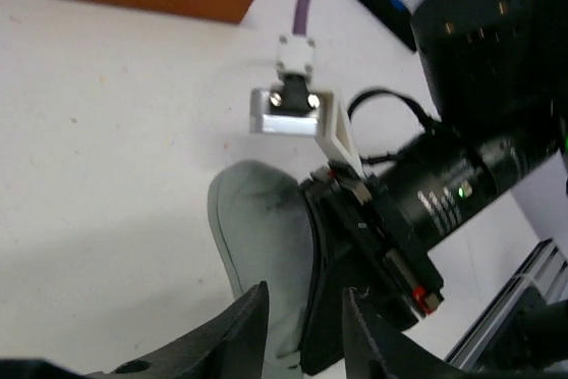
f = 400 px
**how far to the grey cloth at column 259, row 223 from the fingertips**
I'd put it at 6.3 inches.

